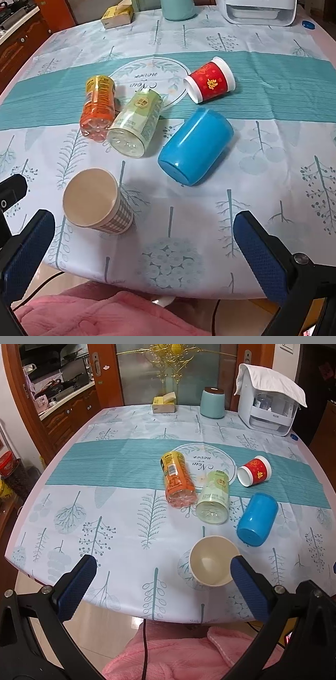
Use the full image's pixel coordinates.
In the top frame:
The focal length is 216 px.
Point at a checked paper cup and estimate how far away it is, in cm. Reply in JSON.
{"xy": [96, 205], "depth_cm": 23.1}
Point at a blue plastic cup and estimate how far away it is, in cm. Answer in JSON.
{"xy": [195, 145], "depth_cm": 28.1}
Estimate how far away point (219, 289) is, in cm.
22.0
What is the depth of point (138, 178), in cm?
33.8
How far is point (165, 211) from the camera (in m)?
0.30
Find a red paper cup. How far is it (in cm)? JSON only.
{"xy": [209, 79], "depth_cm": 35.4}
